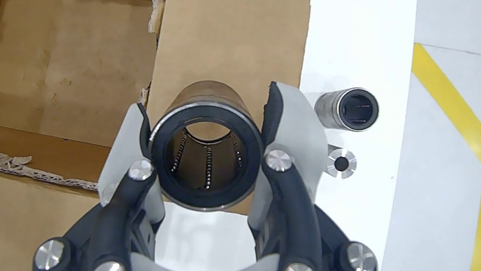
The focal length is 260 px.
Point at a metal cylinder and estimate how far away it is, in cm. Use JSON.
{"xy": [351, 108], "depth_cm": 30.5}
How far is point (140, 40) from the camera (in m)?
0.365
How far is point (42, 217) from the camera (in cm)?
21.1
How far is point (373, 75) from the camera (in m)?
0.360
